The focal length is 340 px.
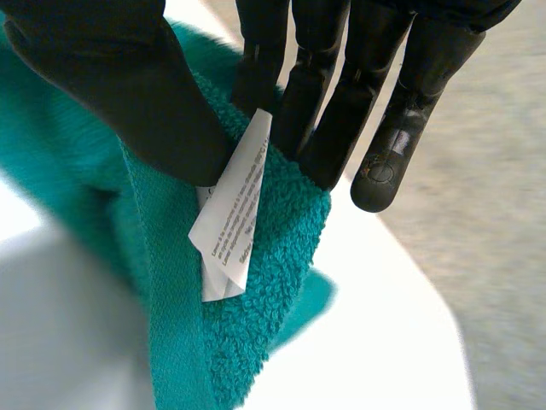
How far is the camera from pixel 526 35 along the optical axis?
0.532m

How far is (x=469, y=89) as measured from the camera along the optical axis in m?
0.577

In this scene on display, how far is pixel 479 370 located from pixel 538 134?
1.547 feet

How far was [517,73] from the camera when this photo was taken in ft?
1.794

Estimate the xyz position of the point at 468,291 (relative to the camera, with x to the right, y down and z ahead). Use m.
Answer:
(0.388, 0.175, 0.650)

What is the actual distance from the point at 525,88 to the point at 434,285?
38.6 cm

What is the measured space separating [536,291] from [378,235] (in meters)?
0.308

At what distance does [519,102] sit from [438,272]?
33.3 cm

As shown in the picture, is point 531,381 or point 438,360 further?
point 531,381

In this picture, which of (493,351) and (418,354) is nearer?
(418,354)

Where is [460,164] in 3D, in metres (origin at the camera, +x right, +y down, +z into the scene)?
(0.346, -0.069, 0.608)

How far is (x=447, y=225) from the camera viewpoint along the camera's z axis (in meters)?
0.639

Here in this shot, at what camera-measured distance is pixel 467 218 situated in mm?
622

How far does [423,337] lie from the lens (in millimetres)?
457

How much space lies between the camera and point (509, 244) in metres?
0.606

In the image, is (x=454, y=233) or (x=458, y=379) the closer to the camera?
(x=458, y=379)

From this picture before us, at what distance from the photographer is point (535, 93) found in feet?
1.784

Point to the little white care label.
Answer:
[231,223]
